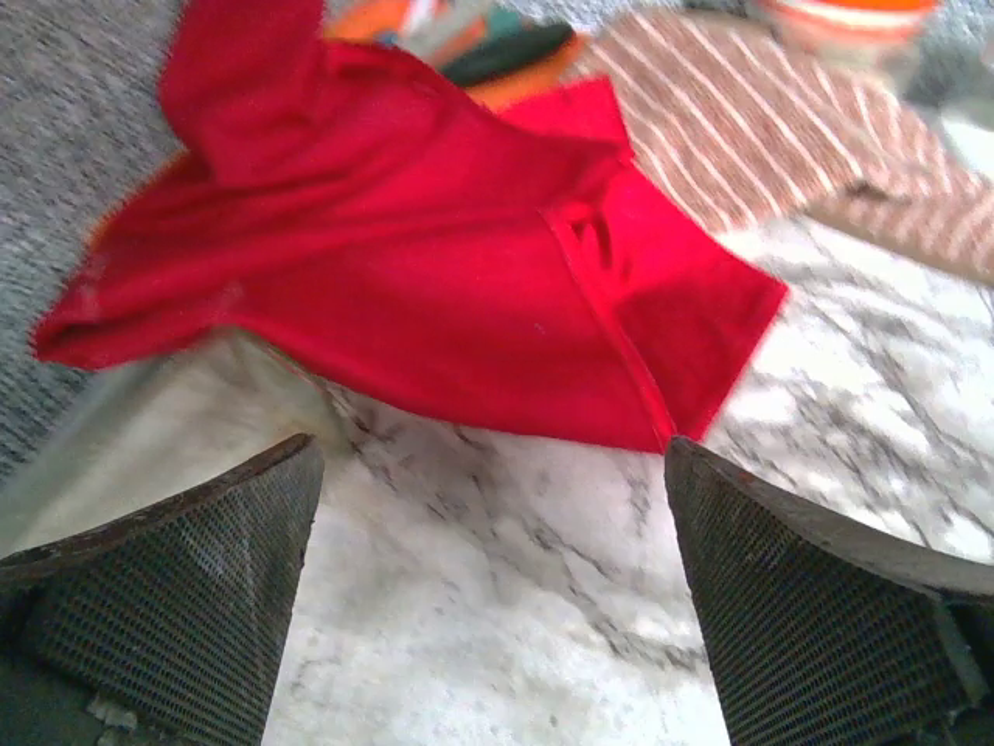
Find the left/right offset of the brown cloth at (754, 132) relative to the tips of the gripper.
0.136 m right, roughly.
Moving forward 0.097 m along where it's aimed, does the hand stay short of the brown cloth?
yes
